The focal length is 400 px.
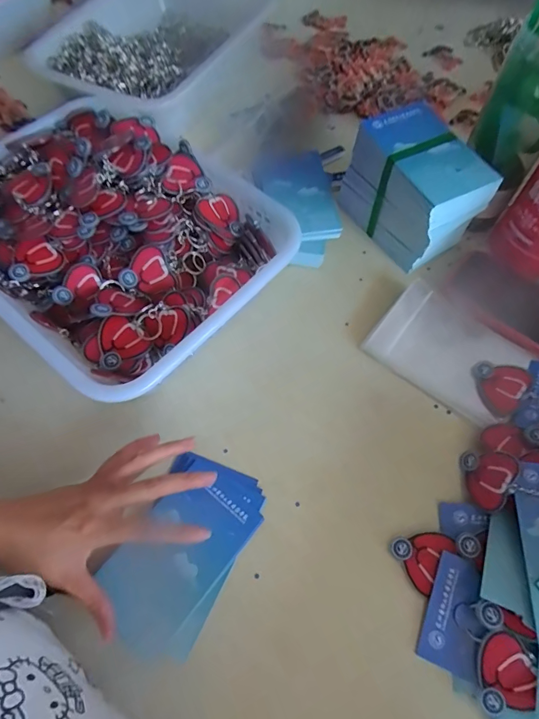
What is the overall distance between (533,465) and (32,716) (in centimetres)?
38.4

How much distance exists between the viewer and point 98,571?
1.086 feet

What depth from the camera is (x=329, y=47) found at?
0.647m

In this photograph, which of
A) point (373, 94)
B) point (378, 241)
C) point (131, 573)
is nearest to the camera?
point (131, 573)

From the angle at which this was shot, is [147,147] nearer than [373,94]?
Yes

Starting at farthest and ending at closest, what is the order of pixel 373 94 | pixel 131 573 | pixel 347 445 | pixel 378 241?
pixel 373 94, pixel 378 241, pixel 347 445, pixel 131 573

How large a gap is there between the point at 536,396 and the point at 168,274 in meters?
0.380

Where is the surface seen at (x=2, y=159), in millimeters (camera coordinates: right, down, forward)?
(-298, -224, 449)

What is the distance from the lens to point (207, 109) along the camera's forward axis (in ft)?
1.913

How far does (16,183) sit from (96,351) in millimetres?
216

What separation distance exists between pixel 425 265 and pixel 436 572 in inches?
12.99

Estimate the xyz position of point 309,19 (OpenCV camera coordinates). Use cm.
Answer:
(7.1, -61.0, 72.2)

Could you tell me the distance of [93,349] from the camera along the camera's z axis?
38.3 cm

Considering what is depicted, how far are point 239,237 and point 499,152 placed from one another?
0.935 feet

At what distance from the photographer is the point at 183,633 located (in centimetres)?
31.6

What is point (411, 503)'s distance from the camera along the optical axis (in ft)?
1.186

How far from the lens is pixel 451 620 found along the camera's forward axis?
1.038 ft

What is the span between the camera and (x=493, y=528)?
12.97 inches

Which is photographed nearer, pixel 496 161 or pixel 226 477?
pixel 226 477

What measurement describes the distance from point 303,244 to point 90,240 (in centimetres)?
22.8

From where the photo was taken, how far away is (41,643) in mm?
251

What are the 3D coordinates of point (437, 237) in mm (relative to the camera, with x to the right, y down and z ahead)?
(181, -131, 432)

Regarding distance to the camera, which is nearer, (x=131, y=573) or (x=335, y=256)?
(x=131, y=573)
